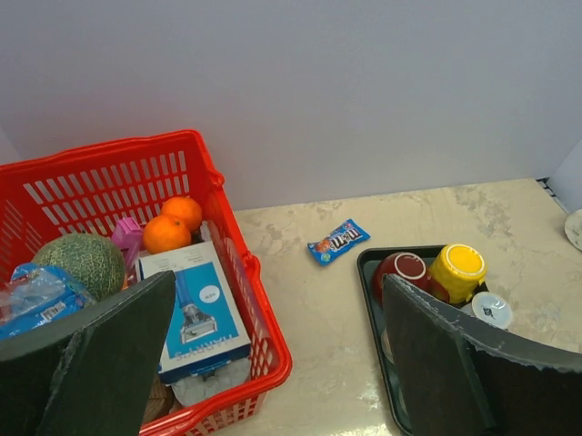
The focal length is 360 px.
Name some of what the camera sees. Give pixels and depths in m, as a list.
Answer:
- melon [82, 262]: 0.469 m
- blue razor box [193, 309]: 0.487 m

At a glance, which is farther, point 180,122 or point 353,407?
point 180,122

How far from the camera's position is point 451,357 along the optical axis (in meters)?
0.085

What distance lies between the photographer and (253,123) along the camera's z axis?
65.5 cm

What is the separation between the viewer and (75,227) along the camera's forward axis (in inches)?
24.73

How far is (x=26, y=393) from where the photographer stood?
6.4 cm

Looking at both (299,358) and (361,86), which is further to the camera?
(361,86)

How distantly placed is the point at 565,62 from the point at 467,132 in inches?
8.20

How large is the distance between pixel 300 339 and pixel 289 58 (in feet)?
1.559

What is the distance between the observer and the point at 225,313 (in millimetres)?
487

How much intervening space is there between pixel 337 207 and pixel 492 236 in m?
0.352

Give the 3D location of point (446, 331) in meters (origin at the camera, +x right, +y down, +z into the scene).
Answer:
(0.037, 0.027, 0.087)

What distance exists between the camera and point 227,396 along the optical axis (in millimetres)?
333

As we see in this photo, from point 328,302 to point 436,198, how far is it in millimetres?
402

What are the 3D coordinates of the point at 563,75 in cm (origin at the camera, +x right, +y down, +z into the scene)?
(53.9, -29.4, 70.9)

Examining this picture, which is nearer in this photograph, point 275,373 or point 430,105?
point 275,373

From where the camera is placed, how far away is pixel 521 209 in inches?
33.44

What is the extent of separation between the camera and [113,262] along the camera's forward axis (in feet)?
1.644
